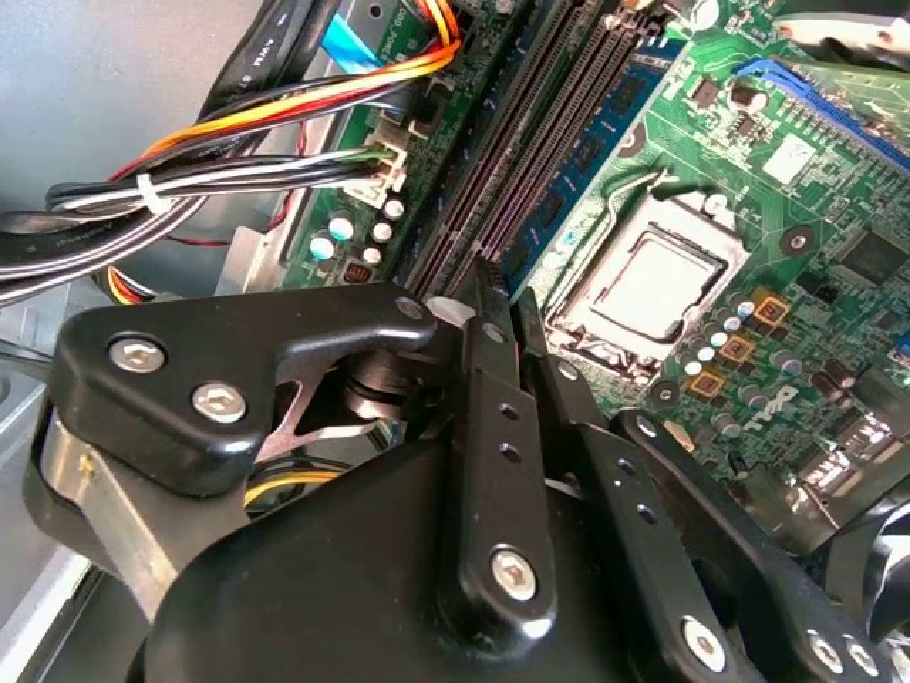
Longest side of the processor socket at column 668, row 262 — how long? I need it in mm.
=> 70 mm
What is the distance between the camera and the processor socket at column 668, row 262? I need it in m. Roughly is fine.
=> 0.19 m
